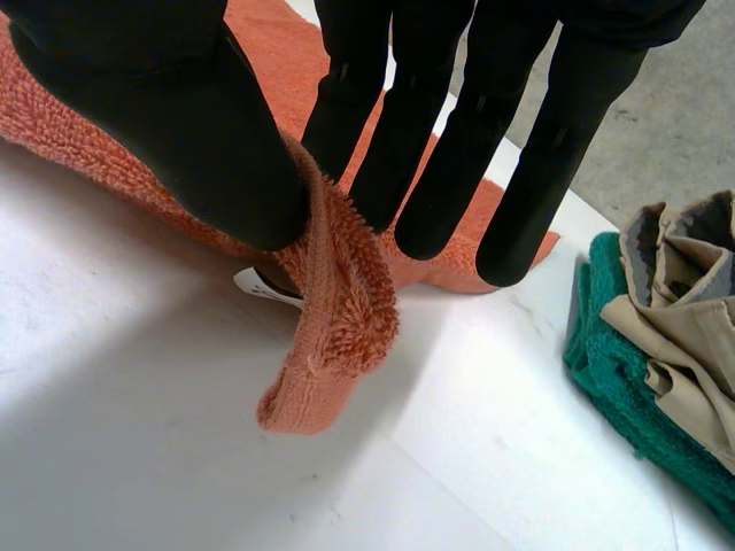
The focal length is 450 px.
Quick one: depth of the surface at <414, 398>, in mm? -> 188 mm.
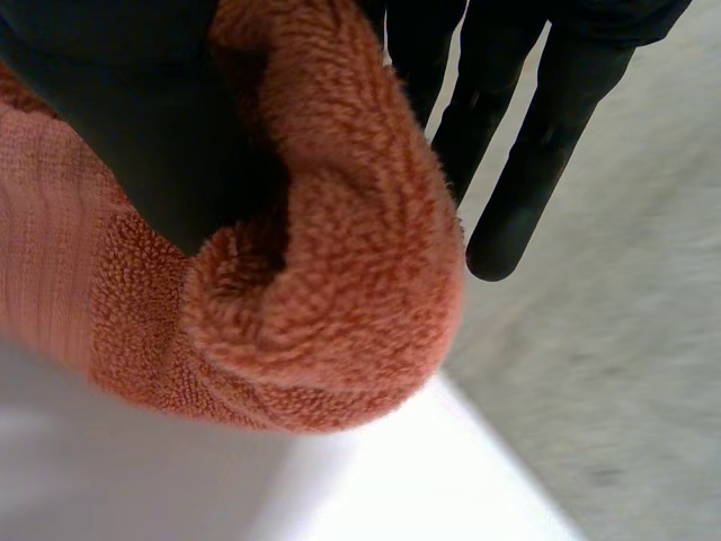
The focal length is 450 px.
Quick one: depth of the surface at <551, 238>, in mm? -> 599 mm.
